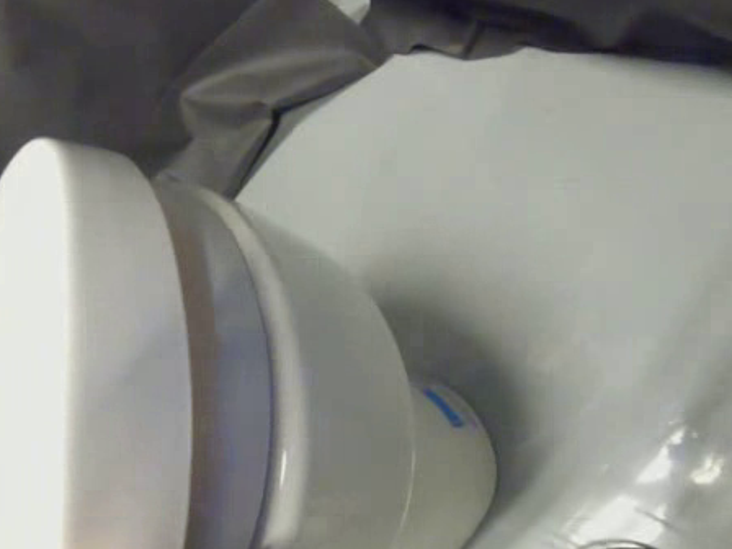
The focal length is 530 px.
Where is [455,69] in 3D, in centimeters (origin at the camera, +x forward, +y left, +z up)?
(67.1, -14.4, 32.6)

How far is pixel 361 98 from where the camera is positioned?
0.765m

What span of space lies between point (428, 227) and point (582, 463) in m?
0.332

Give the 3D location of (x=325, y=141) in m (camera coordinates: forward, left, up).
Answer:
(0.776, 0.048, 0.231)

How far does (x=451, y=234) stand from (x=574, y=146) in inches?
7.45

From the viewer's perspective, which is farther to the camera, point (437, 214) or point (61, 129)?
point (61, 129)

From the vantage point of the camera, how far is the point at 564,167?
0.527 meters

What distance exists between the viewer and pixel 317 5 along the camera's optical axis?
81.2 cm

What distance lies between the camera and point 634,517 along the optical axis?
0.352m

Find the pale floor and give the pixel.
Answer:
(662, 275)

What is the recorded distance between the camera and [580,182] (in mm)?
509

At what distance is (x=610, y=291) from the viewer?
454 millimetres

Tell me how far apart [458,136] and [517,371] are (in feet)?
1.094

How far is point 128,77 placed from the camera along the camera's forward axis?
0.807 metres

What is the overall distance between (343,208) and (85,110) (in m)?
0.509

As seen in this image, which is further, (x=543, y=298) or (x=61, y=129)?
(x=61, y=129)

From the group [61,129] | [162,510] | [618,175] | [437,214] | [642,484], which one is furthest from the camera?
[61,129]

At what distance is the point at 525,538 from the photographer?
39.6 cm
